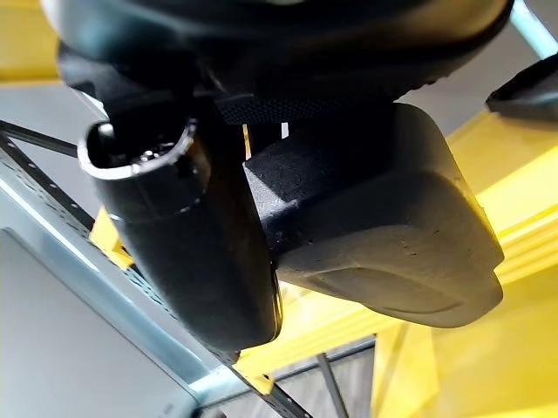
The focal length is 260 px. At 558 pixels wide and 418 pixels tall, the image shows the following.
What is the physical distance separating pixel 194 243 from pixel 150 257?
0.01m

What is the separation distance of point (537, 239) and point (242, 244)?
31.9cm

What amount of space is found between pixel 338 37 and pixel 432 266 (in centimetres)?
8.6

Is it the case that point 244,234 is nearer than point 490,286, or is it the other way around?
point 244,234

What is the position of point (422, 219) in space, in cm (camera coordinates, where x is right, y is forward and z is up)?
(4.4, 8.1, -0.2)

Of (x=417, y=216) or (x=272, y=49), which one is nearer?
(x=272, y=49)

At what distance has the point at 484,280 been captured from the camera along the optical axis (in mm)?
116

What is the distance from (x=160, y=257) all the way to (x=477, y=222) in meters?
0.10

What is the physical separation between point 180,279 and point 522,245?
1.086ft

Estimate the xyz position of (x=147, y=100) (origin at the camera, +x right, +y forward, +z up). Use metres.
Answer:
(-0.025, 0.052, 0.022)

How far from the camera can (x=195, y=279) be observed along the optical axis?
0.07 meters

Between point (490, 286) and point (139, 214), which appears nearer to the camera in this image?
point (139, 214)

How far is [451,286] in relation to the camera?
11.1cm

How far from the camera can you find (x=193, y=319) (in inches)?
2.92

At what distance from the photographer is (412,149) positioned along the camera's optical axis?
0.252 feet

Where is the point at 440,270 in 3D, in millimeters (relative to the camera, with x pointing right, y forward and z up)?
(62, 100, -21)

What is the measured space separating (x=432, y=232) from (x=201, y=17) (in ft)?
0.28

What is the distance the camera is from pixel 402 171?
0.07 metres

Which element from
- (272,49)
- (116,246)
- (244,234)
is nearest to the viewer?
(272,49)

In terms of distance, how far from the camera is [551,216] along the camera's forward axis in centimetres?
25.6

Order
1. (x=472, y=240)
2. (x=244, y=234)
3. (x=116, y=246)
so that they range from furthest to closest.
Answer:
(x=116, y=246) > (x=472, y=240) > (x=244, y=234)

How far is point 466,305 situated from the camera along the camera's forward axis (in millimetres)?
126

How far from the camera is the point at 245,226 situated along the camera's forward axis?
6.7cm
